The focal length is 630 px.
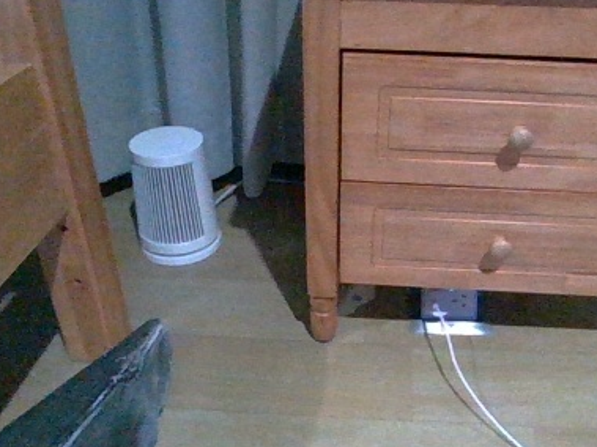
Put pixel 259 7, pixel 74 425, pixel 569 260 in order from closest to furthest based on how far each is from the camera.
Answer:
1. pixel 74 425
2. pixel 569 260
3. pixel 259 7

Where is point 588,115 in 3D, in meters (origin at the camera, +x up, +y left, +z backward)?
(0.112, -0.301, -0.623)

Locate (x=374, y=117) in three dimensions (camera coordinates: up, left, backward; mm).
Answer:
(112, -81, -660)

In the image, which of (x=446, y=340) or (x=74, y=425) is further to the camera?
(x=446, y=340)

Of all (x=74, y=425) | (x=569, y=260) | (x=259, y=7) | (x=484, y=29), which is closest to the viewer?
(x=74, y=425)

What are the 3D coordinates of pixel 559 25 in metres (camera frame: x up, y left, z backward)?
(0.188, -0.248, -0.572)

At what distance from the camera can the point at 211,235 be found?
39.87 inches

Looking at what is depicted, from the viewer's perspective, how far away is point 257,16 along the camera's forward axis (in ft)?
3.138

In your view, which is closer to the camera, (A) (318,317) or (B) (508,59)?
(B) (508,59)

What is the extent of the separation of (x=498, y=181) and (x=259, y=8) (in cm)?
47.7

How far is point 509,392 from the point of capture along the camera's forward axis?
751mm

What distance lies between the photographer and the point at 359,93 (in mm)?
648

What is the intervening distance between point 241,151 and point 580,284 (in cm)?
63.3

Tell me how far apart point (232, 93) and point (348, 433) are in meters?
0.610

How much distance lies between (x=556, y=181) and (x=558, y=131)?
0.198 ft

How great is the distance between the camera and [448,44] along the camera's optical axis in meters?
0.599

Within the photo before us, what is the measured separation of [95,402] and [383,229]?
0.665 metres

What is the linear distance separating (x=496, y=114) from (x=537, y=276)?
22.0 cm

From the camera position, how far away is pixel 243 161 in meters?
1.102

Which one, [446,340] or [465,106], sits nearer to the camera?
[465,106]

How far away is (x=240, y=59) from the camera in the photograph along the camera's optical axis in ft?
3.327

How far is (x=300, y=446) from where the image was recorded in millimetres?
710

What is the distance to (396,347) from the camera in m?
0.832
